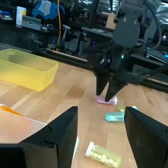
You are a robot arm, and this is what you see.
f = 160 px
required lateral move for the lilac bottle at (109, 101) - right
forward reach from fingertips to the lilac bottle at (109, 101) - 36.7cm
